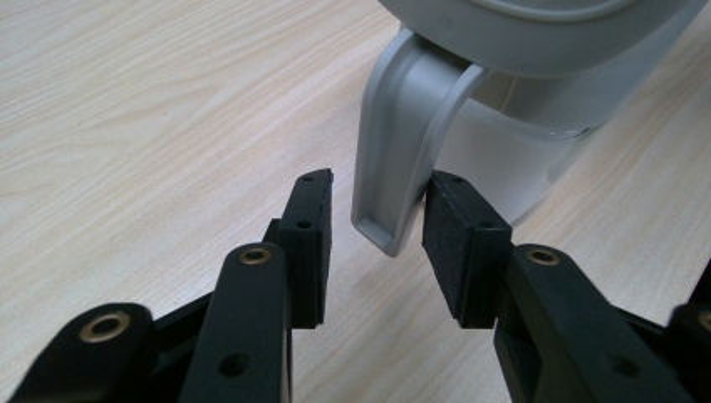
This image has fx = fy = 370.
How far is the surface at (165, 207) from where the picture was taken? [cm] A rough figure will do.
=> 17 cm or so.
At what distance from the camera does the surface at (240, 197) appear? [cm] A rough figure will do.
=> Approximately 17 cm.
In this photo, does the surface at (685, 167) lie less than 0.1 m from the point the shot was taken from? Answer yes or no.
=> no
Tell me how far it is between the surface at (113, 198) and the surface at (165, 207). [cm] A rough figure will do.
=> Best guess: 3 cm.
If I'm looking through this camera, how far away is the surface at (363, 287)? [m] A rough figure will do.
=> Maybe 0.15 m.
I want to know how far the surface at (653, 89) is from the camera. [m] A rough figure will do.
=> 0.21 m from the camera.
